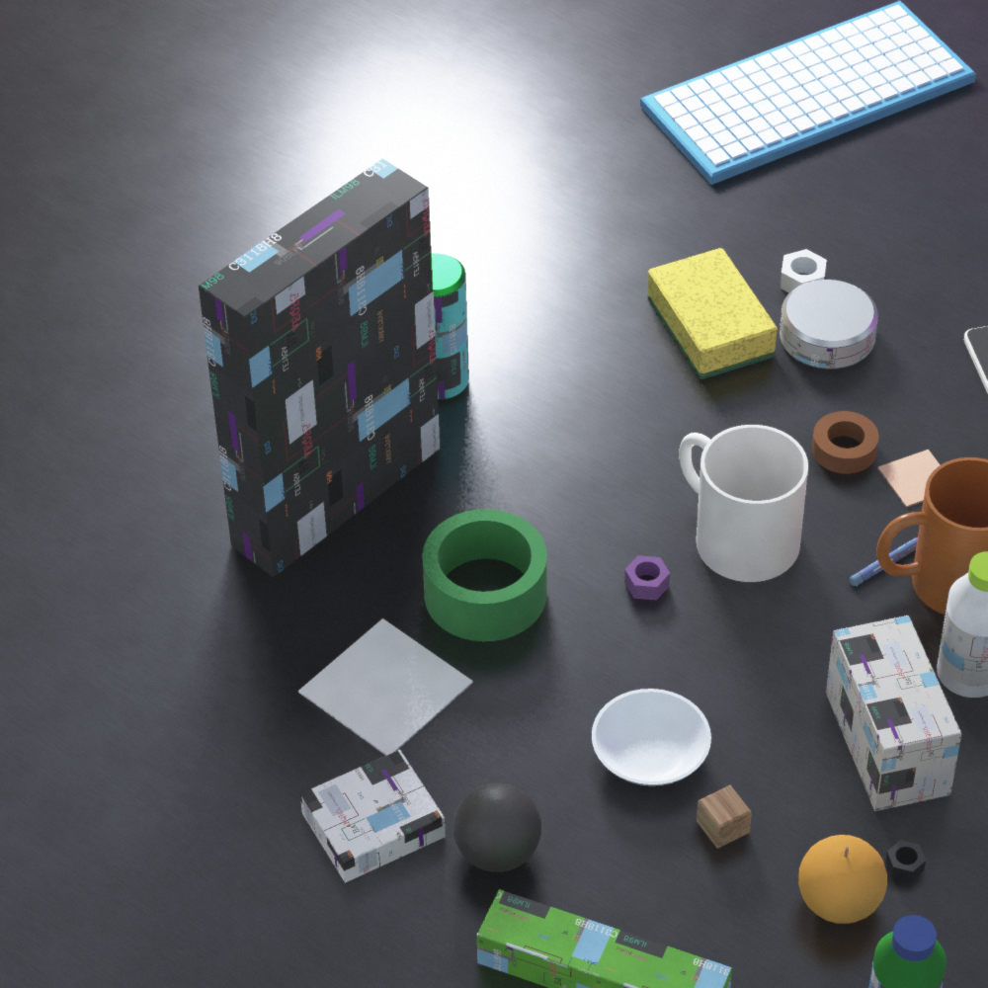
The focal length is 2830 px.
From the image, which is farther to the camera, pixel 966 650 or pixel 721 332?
pixel 721 332

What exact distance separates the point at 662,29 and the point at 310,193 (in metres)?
0.41

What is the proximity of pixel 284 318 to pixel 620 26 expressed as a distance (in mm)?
792

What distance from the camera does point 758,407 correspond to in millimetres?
2468

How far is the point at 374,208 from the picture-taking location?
2.20m

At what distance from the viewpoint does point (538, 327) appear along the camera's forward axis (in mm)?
2537

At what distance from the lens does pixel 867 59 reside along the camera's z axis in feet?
9.04

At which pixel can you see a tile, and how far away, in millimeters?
(385, 687), 2264 millimeters

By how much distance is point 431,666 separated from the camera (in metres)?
2.28

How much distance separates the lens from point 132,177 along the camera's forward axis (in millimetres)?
2679

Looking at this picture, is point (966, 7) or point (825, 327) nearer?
point (825, 327)

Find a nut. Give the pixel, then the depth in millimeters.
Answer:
(801, 265), 2572 millimeters

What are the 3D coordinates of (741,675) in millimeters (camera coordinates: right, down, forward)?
(198, 145, 2270)

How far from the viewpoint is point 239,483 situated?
228.9 centimetres

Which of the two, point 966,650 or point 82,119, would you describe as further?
point 82,119

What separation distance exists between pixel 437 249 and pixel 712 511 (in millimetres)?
456

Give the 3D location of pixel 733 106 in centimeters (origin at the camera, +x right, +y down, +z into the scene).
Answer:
(22.9, -37.1, 271.0)

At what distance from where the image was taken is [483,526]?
2.33m

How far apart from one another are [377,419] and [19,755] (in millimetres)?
401
